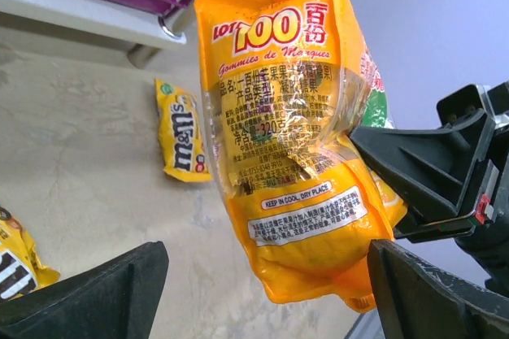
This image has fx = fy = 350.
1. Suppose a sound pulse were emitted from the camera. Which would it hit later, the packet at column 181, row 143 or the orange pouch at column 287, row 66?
The packet
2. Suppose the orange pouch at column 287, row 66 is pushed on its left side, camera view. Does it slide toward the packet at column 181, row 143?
No
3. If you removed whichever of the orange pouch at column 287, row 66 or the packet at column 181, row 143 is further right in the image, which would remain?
The packet
